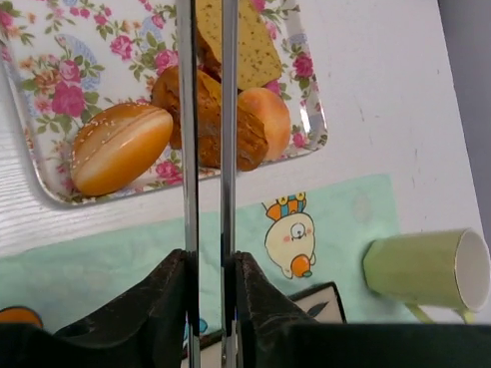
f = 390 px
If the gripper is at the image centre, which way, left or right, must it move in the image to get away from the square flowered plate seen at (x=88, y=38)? right
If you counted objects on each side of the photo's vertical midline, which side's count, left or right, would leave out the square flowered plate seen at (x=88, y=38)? right
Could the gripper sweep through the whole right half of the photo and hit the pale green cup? yes
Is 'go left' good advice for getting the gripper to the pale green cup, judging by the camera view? no
